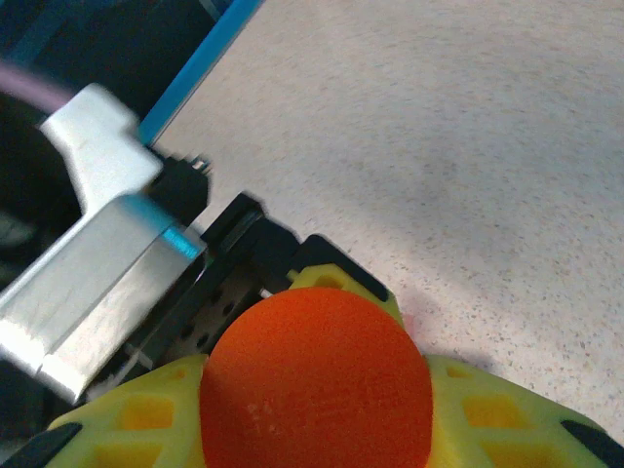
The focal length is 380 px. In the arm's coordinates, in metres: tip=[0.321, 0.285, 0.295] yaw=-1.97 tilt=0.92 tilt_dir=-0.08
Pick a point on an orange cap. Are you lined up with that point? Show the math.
Orange cap: pixel (315, 380)
Spot straight below the gripper: (319, 379)
Gap right in the picture: about 0.008 m
Gap up in the picture: about -0.001 m
Picture right, in the arm's axes = (cos(yaw), sin(yaw)) = (cos(-1.97), sin(-1.97)) = (-0.389, -0.921)
Picture up, in the arm's axes = (-sin(yaw), cos(yaw)) = (0.921, -0.389)
Move = gap right * picture right + gap up * picture up = 0.008 * (-0.389, -0.921) + (-0.001) * (0.921, -0.389) = (-0.004, -0.007) m
Goal = tip + move = (0.321, 0.285) + (-0.004, -0.007) = (0.317, 0.278) m
Length of the move = sqrt((-0.004)^2 + (-0.007)^2) = 0.008 m
Lined up (within 0.02 m)? 0.008 < 0.02, so yes
